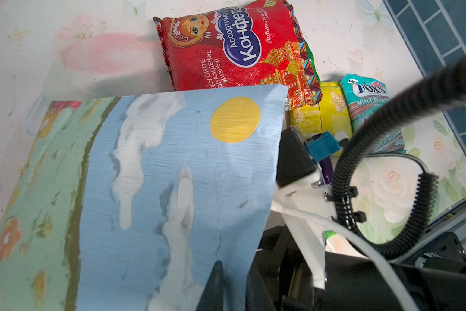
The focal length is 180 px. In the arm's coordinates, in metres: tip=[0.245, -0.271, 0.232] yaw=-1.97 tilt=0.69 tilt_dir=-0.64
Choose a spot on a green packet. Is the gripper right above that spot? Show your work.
Green packet: at (365, 91)
Spot straight below the gripper: (234, 263)
Error right in the image ~ 0.300 m
Error up in the image ~ 0.225 m
Image right, in the arm's axes = (cos(yaw), sin(yaw)) = (cos(-1.97), sin(-1.97)) = (-0.389, -0.921)
Image up, in the arm's axes = (-sin(yaw), cos(yaw)) = (0.921, -0.389)
Move = error right * image right + error up * image up = 0.300 * (-0.389, -0.921) + 0.225 * (0.921, -0.389) = (0.091, -0.364) m
New position = tip + move = (0.245, -0.271) + (0.091, -0.364) = (0.336, -0.635) m
Length of the move = sqrt(0.091**2 + (-0.364)**2) = 0.375 m
Lined up (within 0.02 m)? 0.375 >= 0.02, so no
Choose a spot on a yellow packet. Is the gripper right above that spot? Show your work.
Yellow packet: at (335, 116)
Spot straight below the gripper: (234, 263)
Error right in the image ~ 0.230 m
Error up in the image ~ 0.172 m
Image right, in the arm's axes = (cos(yaw), sin(yaw)) = (cos(-1.97), sin(-1.97)) = (-0.389, -0.921)
Image up, in the arm's axes = (-sin(yaw), cos(yaw)) = (0.921, -0.389)
Move = error right * image right + error up * image up = 0.230 * (-0.389, -0.921) + 0.172 * (0.921, -0.389) = (0.069, -0.279) m
New position = tip + move = (0.245, -0.271) + (0.069, -0.279) = (0.314, -0.550) m
Length of the move = sqrt(0.069**2 + (-0.279)**2) = 0.287 m
Lined up (within 0.02 m)? 0.287 >= 0.02, so no
